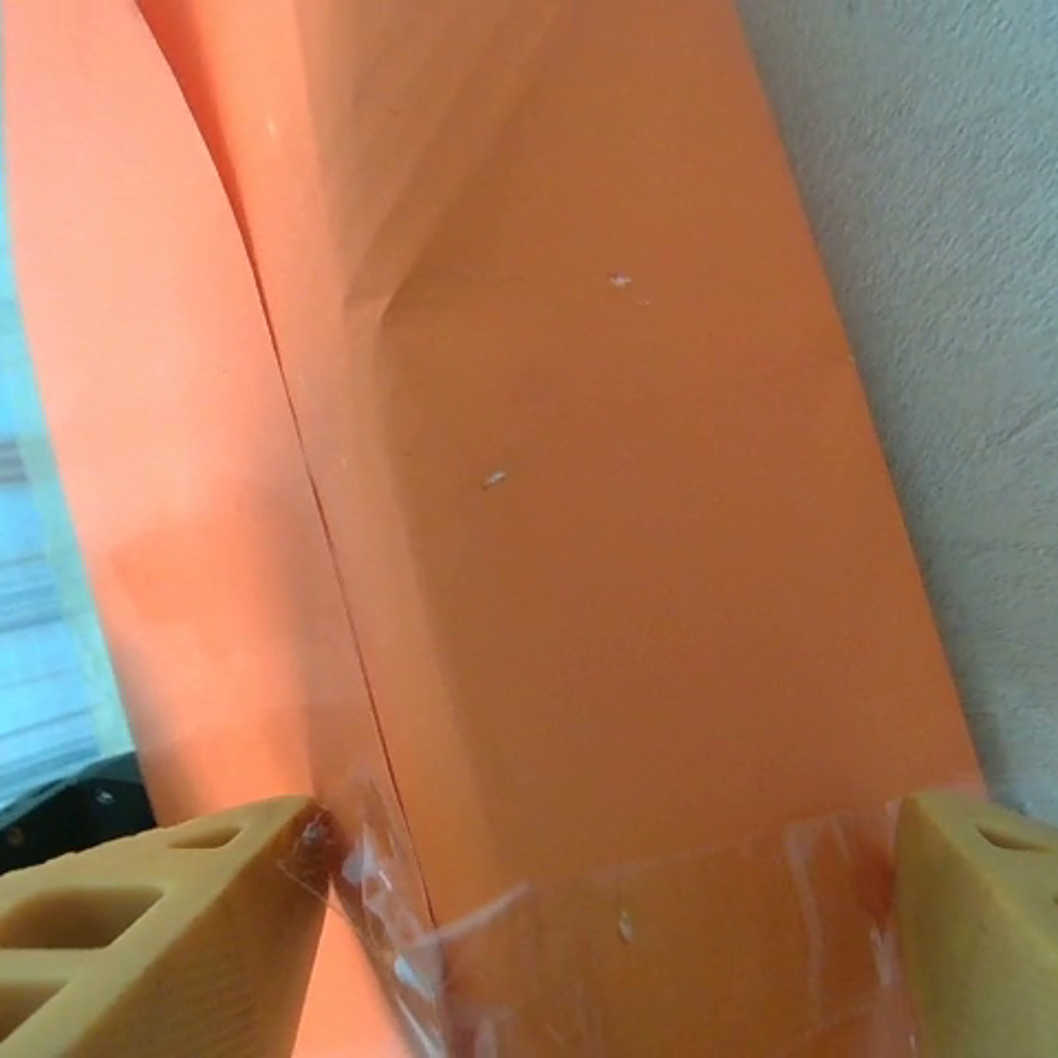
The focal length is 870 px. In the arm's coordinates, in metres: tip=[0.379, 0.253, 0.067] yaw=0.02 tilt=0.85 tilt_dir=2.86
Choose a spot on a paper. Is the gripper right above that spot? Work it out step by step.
Paper: at (607, 505)
Spot straight below the gripper: (607, 836)
Error right in the image ≈ -0.003 m
Error up in the image ≈ 0.036 m
Image right, in the arm's axes = (cos(yaw), sin(yaw)) = (cos(0.02), sin(0.02)) = (1.000, 0.020)
Image up, in the arm's axes = (-sin(yaw), cos(yaw)) = (-0.020, 1.000)
Move = error right × image right + error up × image up = -0.003 × (1.000, 0.020) + 0.036 × (-0.020, 1.000) = (-0.004, 0.036) m
Target = tip + move = (0.379, 0.253) + (-0.004, 0.036) = (0.375, 0.289) m
Length of the move = √((-0.004)² + 0.036²) = 0.036 m
Lined up (within 0.02 m)? 0.036 ≥ 0.02, so no
